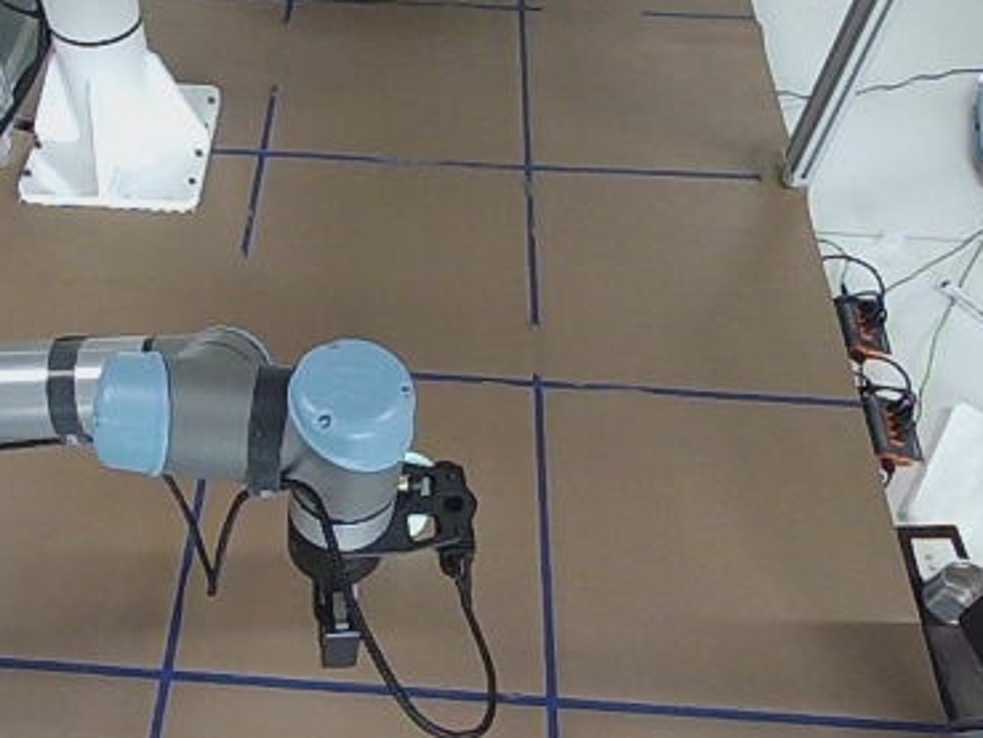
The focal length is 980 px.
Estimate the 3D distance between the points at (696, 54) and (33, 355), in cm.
133.2
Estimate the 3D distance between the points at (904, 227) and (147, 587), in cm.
126.6
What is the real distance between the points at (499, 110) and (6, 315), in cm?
81.0
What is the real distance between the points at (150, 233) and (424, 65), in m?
0.562
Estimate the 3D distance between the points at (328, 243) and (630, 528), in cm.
56.9
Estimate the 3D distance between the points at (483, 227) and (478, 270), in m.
0.085
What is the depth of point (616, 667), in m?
1.031
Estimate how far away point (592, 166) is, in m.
1.475
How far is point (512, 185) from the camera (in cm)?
144.8
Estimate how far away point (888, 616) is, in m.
1.062
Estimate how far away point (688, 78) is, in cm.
158.8
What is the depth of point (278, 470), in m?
0.595
